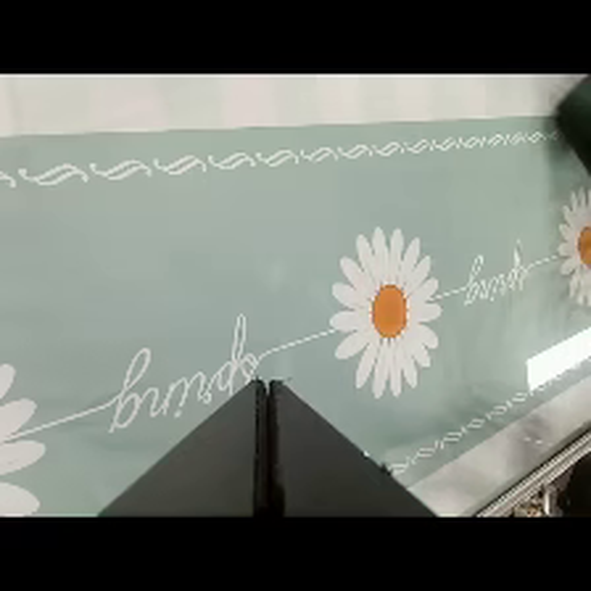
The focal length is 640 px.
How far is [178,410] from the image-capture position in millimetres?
336

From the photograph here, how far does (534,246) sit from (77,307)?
0.421m

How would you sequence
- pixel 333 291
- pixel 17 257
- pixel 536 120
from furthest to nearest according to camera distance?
1. pixel 536 120
2. pixel 333 291
3. pixel 17 257

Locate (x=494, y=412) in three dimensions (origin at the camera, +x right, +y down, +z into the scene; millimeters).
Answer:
(183, 90, 529)

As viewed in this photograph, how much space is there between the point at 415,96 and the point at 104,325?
0.286m

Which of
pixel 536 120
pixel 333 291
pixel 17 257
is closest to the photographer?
pixel 17 257

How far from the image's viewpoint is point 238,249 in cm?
36.0

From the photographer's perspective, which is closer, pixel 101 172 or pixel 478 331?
pixel 101 172

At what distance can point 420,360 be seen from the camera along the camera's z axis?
465 mm

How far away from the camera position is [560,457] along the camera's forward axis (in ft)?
1.963

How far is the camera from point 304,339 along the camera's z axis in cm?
39.2

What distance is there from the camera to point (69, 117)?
0.976ft

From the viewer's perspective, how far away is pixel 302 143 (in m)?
0.389

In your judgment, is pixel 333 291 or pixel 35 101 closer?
pixel 35 101

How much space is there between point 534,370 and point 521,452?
0.242 ft

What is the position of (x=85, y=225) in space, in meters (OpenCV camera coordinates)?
(-0.091, -0.038, 0.303)

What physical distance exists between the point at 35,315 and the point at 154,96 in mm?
127

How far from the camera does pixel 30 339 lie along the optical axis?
287 mm

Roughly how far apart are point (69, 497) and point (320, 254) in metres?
0.203

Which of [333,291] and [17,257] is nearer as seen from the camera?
[17,257]

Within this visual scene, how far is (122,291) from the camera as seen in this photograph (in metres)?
0.315

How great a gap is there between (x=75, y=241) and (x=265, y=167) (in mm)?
125

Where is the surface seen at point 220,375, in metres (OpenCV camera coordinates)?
(-0.031, 0.039, 0.352)
